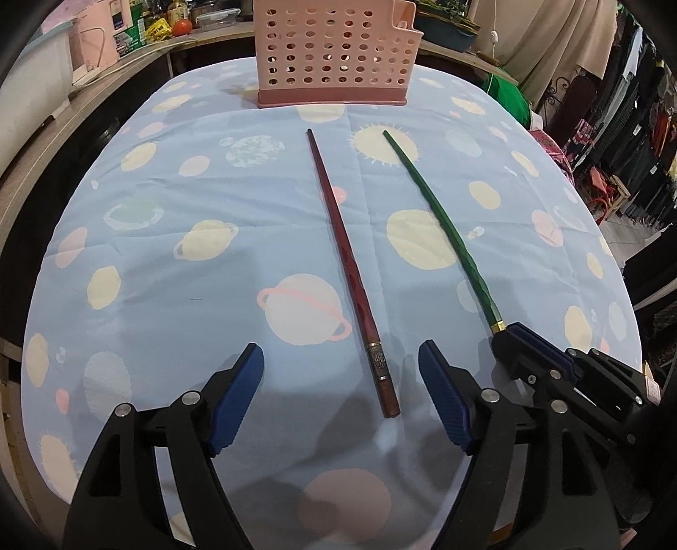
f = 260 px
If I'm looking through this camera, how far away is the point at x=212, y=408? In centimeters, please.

6.7 cm

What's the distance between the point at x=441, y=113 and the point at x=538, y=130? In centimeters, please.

97.4 cm

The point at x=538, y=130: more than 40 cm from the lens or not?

Yes

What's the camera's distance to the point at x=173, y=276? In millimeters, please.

140 mm

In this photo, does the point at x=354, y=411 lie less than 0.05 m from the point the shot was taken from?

No

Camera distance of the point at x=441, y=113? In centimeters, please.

27.2 cm

